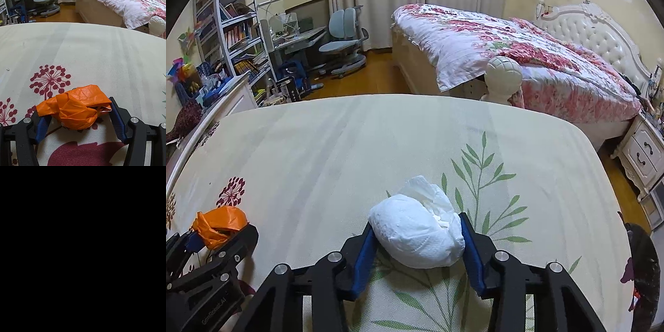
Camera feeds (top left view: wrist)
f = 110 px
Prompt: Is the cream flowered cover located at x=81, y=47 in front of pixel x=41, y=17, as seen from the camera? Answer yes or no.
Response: Yes.

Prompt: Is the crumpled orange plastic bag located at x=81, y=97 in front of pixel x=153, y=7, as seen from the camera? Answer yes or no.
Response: Yes.

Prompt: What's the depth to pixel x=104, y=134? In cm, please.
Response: Around 10.4 cm.

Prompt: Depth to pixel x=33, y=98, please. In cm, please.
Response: Maybe 12.3 cm.

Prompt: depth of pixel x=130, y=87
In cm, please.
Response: That's 13.8 cm.

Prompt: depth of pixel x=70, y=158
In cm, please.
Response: 8.9 cm.

